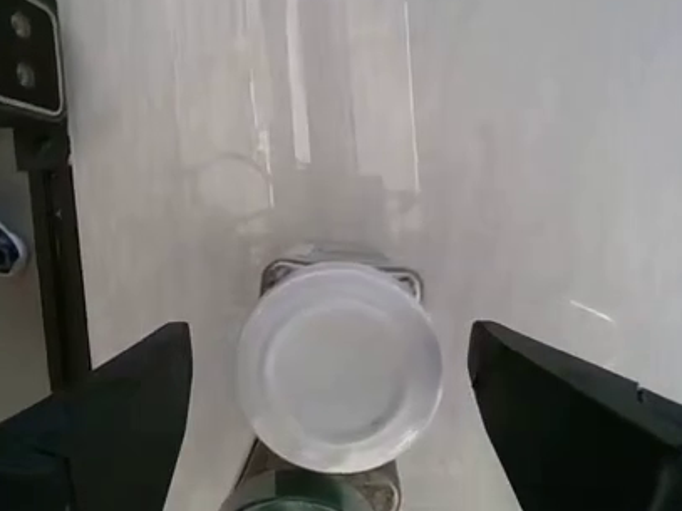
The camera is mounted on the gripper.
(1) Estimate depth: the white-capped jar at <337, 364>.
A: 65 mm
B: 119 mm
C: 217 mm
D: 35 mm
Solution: B
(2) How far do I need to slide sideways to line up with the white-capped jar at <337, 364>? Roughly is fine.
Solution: 1 mm to the right
